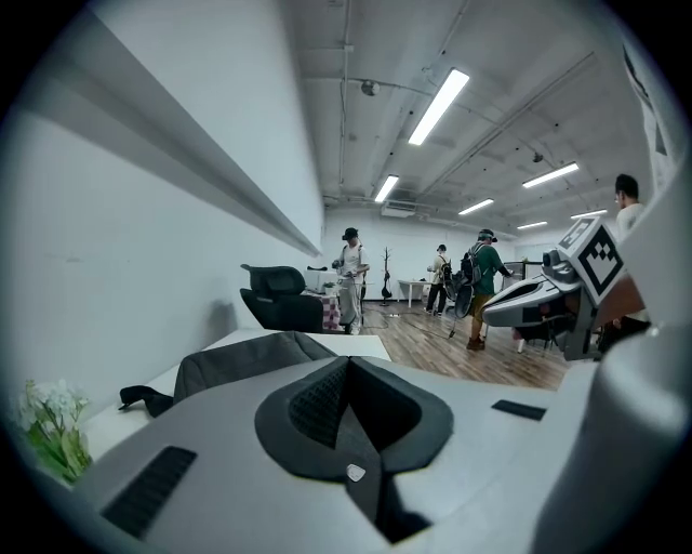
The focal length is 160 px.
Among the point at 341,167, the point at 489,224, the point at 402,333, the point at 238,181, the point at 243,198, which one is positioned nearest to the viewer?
the point at 238,181

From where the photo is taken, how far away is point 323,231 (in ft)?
15.46

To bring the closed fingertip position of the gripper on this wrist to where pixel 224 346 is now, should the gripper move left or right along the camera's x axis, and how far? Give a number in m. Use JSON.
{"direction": "left", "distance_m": 0.281}

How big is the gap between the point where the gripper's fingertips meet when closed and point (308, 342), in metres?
0.31

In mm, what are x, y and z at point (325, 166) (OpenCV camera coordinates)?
(-423, -2281, 2949)

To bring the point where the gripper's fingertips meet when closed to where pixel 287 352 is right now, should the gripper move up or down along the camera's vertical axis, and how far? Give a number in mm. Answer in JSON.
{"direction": "down", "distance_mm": 115}

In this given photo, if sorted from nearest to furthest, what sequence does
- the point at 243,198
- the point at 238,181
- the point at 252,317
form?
the point at 238,181 < the point at 243,198 < the point at 252,317

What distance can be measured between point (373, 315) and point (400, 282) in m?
1.74

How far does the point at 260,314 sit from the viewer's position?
0.84 metres

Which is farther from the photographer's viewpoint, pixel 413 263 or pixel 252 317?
pixel 413 263

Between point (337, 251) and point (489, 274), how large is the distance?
3.77 metres

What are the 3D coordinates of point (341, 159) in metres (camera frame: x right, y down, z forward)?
(-0.106, -2.239, 2.704)

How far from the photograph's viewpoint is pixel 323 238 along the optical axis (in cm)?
480.1

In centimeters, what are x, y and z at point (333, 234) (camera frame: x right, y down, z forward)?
(-39.5, -129.9, 480.4)

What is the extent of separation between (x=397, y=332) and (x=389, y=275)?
7.757 ft

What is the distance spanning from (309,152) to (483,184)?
4431mm

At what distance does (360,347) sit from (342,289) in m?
1.85

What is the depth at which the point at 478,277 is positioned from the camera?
1.83m

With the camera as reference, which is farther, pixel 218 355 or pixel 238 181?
pixel 238 181

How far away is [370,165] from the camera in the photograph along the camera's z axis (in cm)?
306.3

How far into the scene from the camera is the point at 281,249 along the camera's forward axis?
1.70m

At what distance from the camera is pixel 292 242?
6.931 ft

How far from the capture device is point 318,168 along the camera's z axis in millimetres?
2940

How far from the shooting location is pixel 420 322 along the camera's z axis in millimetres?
3070

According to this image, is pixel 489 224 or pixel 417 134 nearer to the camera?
pixel 417 134

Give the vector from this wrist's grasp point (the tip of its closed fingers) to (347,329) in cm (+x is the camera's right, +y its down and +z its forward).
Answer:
(-0.1, 32.9, 105.0)

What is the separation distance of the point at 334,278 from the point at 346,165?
8.632 ft
